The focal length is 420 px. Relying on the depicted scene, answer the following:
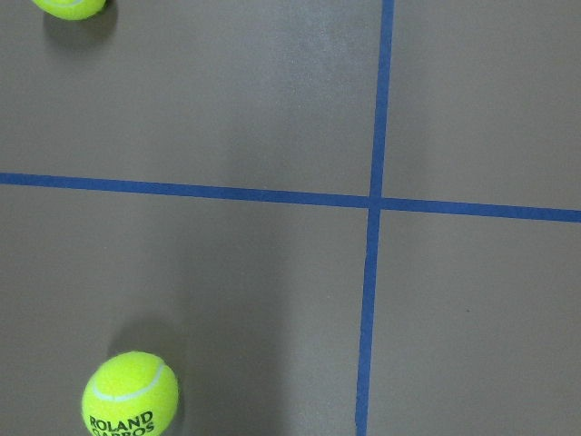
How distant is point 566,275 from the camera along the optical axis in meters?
0.346

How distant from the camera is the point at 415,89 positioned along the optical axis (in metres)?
0.359

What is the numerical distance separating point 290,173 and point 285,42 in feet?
0.382

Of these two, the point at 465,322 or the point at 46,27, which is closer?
the point at 465,322

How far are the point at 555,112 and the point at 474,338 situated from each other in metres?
0.202

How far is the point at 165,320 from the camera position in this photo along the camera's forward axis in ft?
1.183

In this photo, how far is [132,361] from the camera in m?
0.318

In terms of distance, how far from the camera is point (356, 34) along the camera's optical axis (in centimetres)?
36.5

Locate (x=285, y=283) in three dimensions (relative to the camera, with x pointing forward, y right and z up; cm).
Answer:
(35.7, -0.4, -5.7)

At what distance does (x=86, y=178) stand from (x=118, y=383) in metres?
0.178

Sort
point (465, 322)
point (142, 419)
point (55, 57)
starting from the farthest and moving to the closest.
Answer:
point (55, 57)
point (465, 322)
point (142, 419)

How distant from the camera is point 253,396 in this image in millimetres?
354

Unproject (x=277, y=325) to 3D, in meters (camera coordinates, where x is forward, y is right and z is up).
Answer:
(0.356, -0.011, -0.093)

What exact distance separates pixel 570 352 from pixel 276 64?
1.137ft

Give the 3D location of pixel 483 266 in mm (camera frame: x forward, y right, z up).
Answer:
(350, 161, -42)

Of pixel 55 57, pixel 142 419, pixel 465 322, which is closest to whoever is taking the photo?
pixel 142 419

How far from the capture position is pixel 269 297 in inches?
14.07

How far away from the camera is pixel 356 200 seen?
358mm

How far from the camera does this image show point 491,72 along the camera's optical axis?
0.357m

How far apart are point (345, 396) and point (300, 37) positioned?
0.310 meters

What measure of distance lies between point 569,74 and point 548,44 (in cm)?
3.1

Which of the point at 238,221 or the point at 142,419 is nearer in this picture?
the point at 142,419
